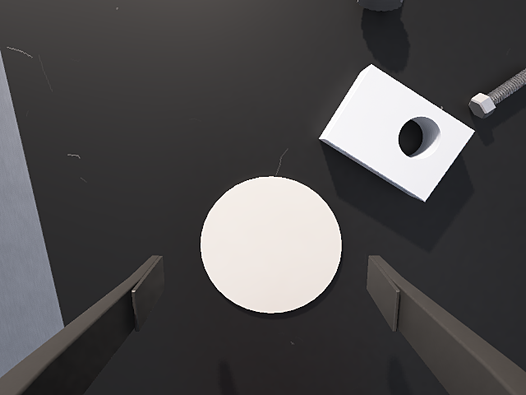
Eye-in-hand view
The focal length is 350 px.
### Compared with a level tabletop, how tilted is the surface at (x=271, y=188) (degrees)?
0°

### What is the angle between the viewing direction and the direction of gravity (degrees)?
10°

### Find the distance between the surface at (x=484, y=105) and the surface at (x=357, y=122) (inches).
2.9 in

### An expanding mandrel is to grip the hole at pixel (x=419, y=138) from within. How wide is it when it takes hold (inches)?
0.9 in

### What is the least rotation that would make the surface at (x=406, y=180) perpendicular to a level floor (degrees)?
90°

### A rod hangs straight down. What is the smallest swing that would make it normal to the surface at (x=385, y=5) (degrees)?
90°

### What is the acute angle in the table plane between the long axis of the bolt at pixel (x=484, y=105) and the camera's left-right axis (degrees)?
36°

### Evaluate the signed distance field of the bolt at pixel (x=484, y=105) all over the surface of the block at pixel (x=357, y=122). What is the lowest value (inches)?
0.6 in

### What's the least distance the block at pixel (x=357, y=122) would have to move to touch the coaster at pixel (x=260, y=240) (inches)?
1.1 in

